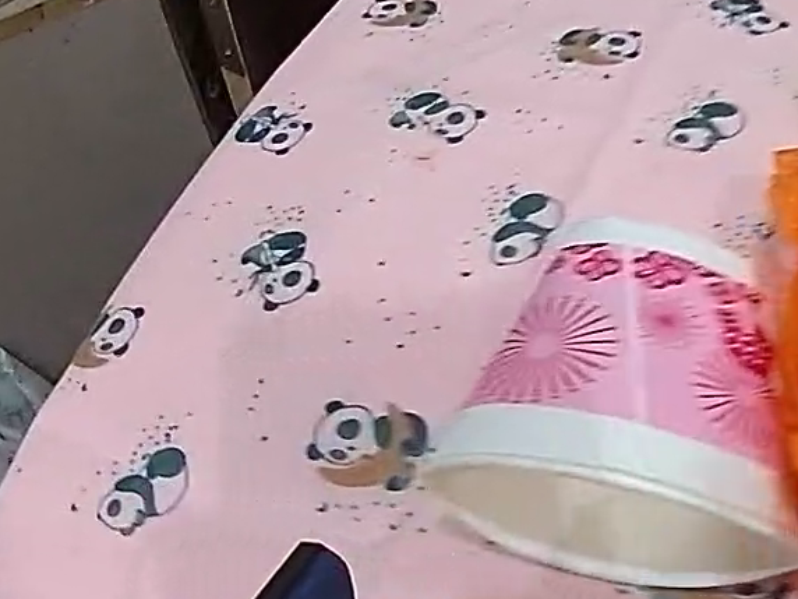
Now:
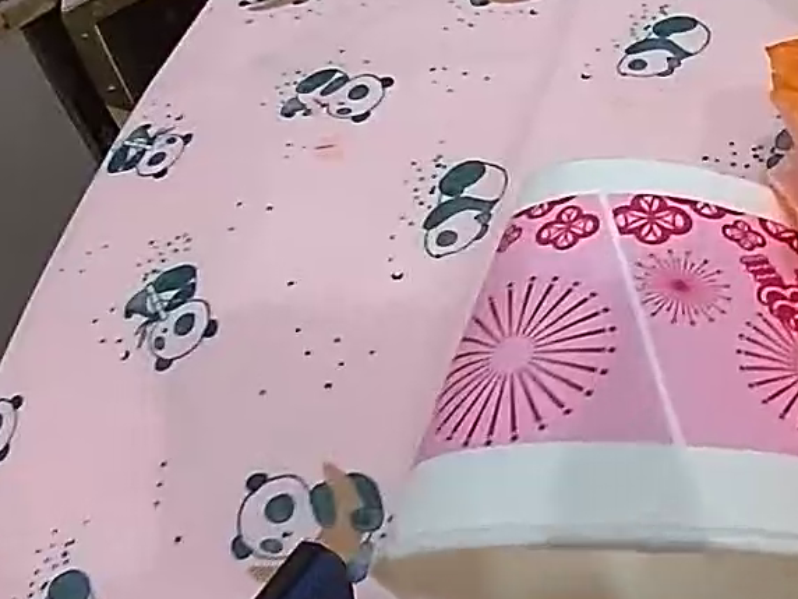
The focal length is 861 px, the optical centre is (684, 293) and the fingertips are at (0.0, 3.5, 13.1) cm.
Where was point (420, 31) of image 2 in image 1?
[513, 74]
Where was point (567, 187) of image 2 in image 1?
[603, 235]
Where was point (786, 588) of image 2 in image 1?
[702, 544]
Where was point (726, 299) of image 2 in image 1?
[697, 335]
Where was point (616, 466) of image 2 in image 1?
[600, 434]
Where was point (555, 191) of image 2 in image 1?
[594, 237]
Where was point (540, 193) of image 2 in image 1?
[583, 235]
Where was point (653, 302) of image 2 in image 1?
[646, 328]
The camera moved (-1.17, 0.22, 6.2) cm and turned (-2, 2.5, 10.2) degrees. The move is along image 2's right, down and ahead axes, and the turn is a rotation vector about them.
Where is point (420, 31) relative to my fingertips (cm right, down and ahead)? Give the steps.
In image 1: (513, 74)
Lens distortion: too large to triangulate
Depth by eye ~ 26.8 cm
Right of the camera ~ -8.8 cm
Down from the camera ~ -8.7 cm
From the fingertips = (right, down, depth) - fingertips = (-8.8, -8.7, 26.8) - (0.0, 3.5, 13.1) = (-8.8, -12.2, 13.7) cm
Would the fingertips close on that exact spot? no
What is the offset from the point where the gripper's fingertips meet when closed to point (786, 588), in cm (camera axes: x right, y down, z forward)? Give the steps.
In image 1: (702, 544)
Lens distortion: small
With the camera's turn undone = (702, 544) rotated by (2, -2.5, -10.2) degrees = (706, 508)
Disparity in x = 706 - 786 = -80 px
Pixels from centre = 706 - 684 = 22 px
Depth = (focal length * move right - pixels from centre * move ahead) / disparity = (861 * (-1.17) - 22 * 6.2) / (-80) = (-1007.37 - 136.4) / (-80) = -1143.77 / (-80) = 14.3 cm
Right of the camera ~ 1.8 cm
Down from the camera ~ 5.2 cm
From the fingertips = (right, down, depth) - fingertips = (1.8, 5.2, 14.3) - (0.0, 3.5, 13.1) = (1.8, 1.7, 1.2) cm
Would the fingertips close on that exact spot? no
